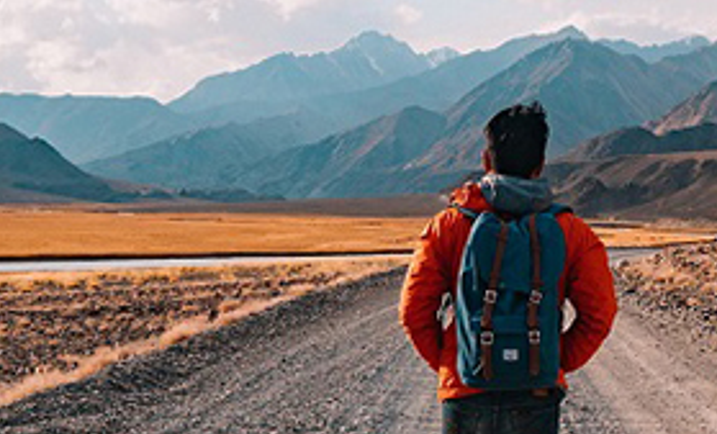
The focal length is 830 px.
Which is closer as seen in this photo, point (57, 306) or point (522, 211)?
point (522, 211)

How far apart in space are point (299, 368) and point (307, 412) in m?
3.76

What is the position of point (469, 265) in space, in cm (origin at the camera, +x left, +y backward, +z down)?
(-50, -362, 22)

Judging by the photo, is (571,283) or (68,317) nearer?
(571,283)

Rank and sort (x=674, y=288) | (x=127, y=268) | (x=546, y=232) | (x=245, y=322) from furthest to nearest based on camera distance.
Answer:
(x=127, y=268), (x=674, y=288), (x=245, y=322), (x=546, y=232)

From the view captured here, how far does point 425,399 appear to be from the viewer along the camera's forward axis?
36.1 feet

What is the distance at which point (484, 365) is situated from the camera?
353cm

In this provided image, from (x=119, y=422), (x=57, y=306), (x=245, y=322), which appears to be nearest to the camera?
(x=119, y=422)

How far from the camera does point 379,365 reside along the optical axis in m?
14.1

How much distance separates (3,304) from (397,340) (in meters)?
22.6

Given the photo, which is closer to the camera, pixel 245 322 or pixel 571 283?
pixel 571 283

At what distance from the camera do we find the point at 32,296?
3730cm

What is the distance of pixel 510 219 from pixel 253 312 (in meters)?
20.5

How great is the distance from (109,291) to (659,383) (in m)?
30.1

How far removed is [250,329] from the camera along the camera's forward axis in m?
20.1

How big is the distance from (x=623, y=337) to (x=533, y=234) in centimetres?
1378

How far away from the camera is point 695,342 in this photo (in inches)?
595

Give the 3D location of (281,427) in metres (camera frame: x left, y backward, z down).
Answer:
(0.89, -9.80, 2.50)

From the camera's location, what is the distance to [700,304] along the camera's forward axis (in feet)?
68.3

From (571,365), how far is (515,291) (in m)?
0.55

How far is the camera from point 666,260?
3899cm

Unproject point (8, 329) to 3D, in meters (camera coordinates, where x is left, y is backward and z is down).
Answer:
(10.08, -26.03, 3.47)

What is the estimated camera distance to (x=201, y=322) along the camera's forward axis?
2171 cm
